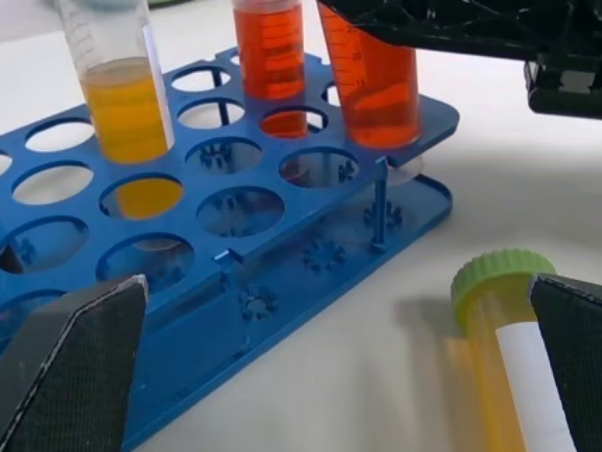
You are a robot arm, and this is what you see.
the surface at column 93, row 45 vs the surface at column 436, row 286, which is further away
Format: JSON
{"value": "surface at column 436, row 286"}
In terms of distance to the camera, which is greater: the surface at column 340, row 316 or the green-capped red tube @ column 266, row 42? Format: JSON
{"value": "green-capped red tube @ column 266, row 42"}
The green-capped red tube @ column 266, row 42 and the surface at column 436, row 286: distance (centimetres)? Format: JSON
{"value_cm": 12}
Estimate depth: the surface at column 319, row 442. (in centimetres) Format: JSON
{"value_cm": 16}
